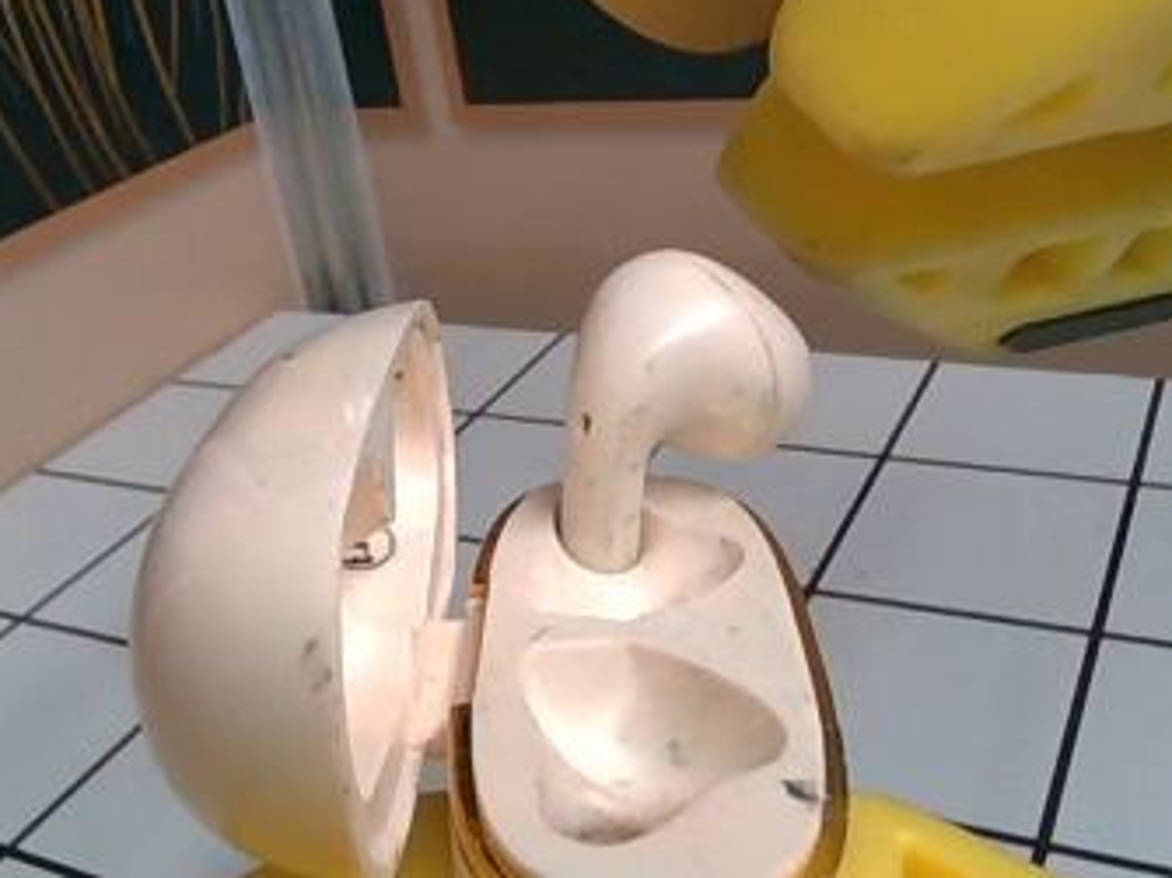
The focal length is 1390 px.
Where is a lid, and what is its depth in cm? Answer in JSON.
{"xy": [295, 582], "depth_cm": 6.7}
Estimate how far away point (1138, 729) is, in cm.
41.7
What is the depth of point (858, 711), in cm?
44.1
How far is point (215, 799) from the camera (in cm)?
7.1
